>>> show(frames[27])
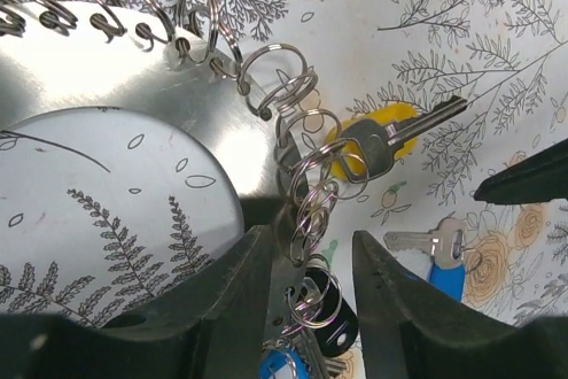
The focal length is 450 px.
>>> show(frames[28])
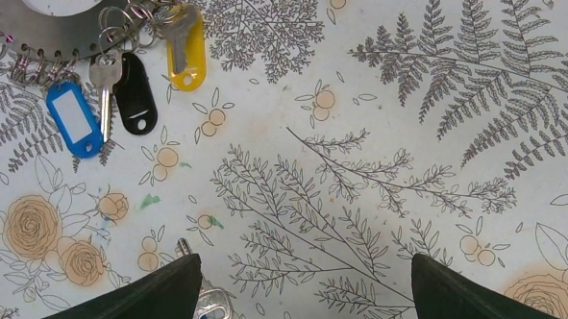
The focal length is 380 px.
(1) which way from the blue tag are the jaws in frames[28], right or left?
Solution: right
